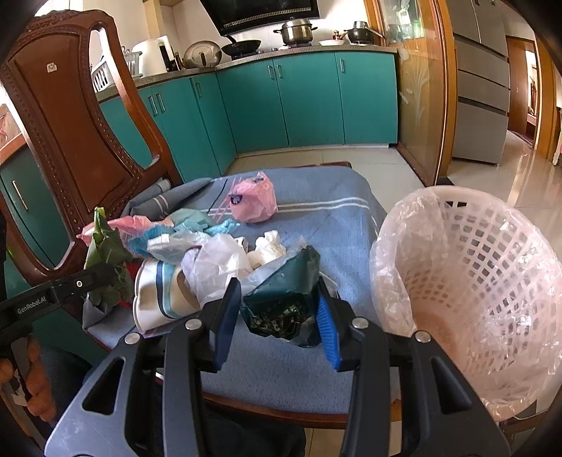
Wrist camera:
Question: If a depth image from this camera shows near things brighter, would the paper cup appear darker than the dark green crumpled wrapper?
A. no
B. yes
Answer: B

Question: Suppose the camera were aimed squarely at the dark green crumpled wrapper. Which way, left or right, should it pan to center the paper cup?
A. left
B. right
Answer: A

Question: Which half of the photo, right or left, would you crop off to get rid of the paper cup?
A. left
B. right
Answer: A

Question: For a time-of-flight sensor at the lens, would the dark green crumpled wrapper or the paper cup return its echo later? Choose the dark green crumpled wrapper or the paper cup.
A. the dark green crumpled wrapper
B. the paper cup
Answer: B

